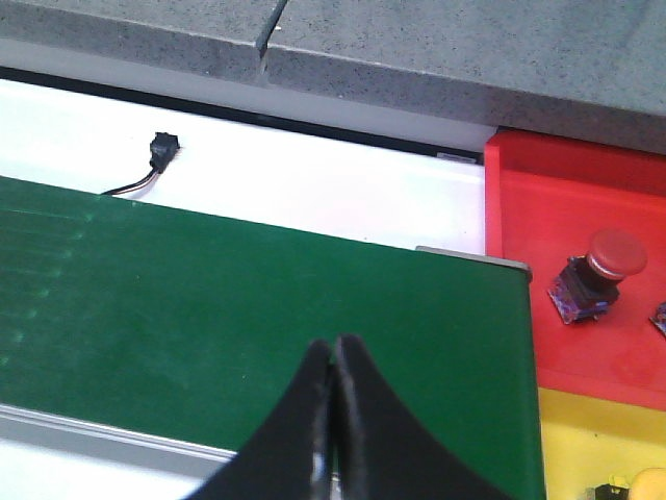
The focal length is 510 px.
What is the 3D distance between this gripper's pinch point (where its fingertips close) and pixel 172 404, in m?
0.182

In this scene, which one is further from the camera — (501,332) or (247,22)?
(247,22)

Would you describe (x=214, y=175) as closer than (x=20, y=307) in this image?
No

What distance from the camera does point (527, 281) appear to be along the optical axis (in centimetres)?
33.0

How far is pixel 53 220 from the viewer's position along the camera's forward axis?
0.333 m

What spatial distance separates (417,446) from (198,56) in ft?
1.471

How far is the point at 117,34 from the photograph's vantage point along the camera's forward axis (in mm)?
457

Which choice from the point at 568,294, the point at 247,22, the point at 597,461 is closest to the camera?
the point at 597,461

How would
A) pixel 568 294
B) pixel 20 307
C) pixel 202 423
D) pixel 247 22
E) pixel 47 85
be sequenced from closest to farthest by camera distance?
pixel 202 423, pixel 20 307, pixel 568 294, pixel 247 22, pixel 47 85

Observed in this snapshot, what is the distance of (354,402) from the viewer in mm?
85

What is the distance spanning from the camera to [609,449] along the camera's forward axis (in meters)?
0.331

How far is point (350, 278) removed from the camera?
1.059ft

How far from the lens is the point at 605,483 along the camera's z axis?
318mm

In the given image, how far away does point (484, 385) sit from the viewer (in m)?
0.286

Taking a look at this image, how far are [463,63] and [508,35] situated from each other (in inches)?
2.63

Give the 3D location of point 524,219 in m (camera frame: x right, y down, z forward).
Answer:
(0.166, -0.017, 0.448)

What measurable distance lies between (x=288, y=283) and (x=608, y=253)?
21.0cm

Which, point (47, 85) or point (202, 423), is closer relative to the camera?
point (202, 423)

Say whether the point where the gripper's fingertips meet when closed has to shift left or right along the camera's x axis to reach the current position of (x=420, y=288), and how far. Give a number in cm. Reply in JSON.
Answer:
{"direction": "right", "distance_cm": 5.3}

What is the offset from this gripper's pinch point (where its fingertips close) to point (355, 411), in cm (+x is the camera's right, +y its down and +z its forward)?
(0.2, -0.4, -3.5)

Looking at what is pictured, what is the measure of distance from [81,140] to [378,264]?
317mm

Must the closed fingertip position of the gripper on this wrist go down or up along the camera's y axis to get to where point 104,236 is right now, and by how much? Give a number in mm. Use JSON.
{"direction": "up", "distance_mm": 33}

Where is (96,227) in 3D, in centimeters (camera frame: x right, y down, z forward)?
(-15.5, -0.7, 33.2)

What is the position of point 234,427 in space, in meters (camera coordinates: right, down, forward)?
(-0.052, 0.097, 0.263)

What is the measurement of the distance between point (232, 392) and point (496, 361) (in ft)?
0.492

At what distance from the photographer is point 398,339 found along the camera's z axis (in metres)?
0.300

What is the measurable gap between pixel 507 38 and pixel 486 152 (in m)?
0.105
